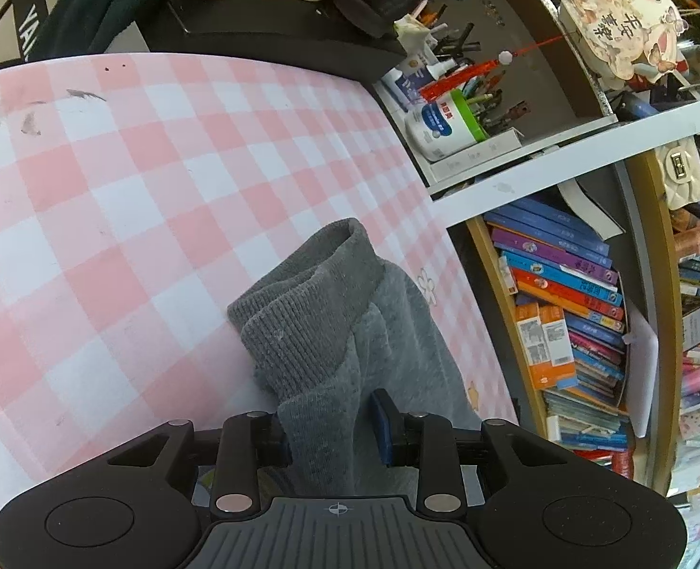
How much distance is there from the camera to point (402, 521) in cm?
5.2

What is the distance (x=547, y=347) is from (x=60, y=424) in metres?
0.596

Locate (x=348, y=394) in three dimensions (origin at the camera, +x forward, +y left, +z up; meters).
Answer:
(0.115, 0.001, -0.037)

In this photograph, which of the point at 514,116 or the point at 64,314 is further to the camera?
the point at 514,116

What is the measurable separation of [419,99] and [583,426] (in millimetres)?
704

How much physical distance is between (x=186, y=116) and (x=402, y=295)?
0.491ft

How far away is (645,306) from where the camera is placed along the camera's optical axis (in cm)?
50.5

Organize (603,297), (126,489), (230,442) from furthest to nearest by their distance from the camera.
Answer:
(603,297), (230,442), (126,489)

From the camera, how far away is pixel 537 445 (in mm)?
75

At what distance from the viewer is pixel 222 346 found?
0.142m

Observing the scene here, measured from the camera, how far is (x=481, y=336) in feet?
1.530

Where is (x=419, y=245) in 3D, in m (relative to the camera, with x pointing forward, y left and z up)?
(0.368, -0.073, 0.042)

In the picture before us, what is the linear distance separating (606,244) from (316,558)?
23.86 inches

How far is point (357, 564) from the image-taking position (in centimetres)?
4.2

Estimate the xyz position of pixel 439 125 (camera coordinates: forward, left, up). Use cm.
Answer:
(46.6, -12.9, 23.1)

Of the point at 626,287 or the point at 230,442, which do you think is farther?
the point at 626,287

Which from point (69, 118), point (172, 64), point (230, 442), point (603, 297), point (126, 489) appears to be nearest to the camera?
point (126, 489)

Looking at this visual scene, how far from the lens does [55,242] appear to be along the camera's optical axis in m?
0.093

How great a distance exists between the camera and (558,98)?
545 mm

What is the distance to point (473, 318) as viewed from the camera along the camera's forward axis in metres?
0.457

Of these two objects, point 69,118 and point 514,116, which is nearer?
point 69,118

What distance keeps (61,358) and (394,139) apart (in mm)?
431

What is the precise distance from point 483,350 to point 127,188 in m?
0.452
